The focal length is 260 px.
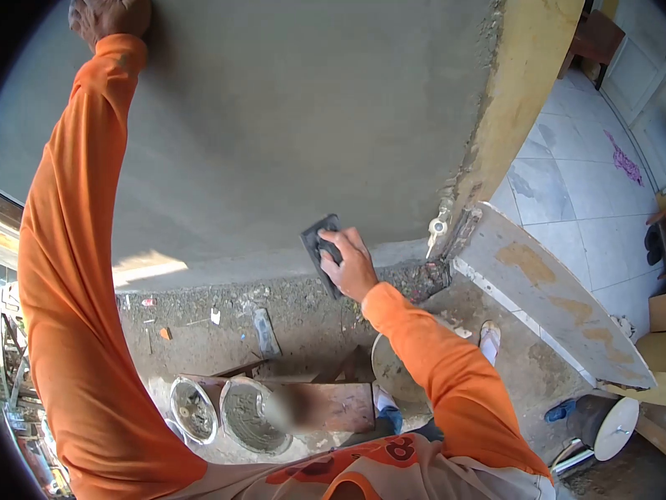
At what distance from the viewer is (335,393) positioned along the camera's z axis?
2.273 ft

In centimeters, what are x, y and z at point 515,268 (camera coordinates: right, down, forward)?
(60.6, 5.9, 69.3)

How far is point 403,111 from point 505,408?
414mm

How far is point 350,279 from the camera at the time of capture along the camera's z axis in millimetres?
397

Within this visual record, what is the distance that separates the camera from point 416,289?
125.4cm

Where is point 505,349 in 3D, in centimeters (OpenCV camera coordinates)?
(79.1, 46.2, 92.1)

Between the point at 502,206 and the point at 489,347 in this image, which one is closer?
the point at 489,347

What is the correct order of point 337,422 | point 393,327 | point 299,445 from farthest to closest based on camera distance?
point 299,445 → point 337,422 → point 393,327

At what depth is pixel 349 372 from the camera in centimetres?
98.9

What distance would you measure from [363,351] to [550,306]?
2.955 feet

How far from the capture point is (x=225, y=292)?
5.091 ft

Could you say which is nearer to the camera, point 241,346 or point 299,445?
point 299,445

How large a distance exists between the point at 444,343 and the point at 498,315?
87.7 centimetres

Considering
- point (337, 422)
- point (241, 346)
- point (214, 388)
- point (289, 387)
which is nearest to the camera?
point (337, 422)

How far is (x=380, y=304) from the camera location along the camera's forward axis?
14.82 inches

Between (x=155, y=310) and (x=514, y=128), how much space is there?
2408 mm

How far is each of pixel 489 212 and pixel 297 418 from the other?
85.9 cm

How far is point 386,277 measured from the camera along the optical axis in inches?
52.43

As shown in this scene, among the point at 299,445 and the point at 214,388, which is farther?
the point at 299,445

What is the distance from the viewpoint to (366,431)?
0.637 m

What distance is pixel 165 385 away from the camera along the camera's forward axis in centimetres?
154.7

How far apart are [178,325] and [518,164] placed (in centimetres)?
246.7

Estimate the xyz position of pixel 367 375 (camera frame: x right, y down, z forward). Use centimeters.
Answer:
(16.8, 65.8, 122.4)
